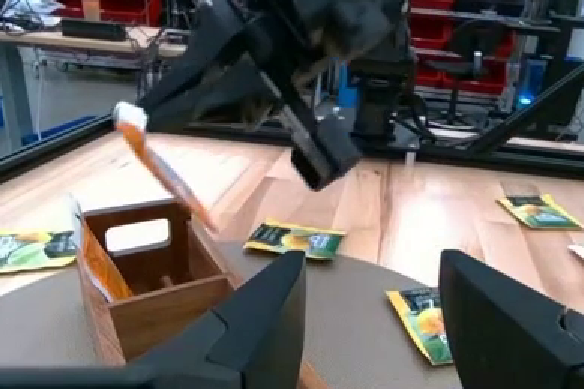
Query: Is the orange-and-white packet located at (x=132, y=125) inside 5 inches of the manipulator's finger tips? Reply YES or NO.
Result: NO
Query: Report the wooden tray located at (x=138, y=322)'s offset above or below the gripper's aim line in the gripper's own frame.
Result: down 3.8 inches
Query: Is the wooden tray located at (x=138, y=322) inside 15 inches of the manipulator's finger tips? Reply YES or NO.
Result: YES
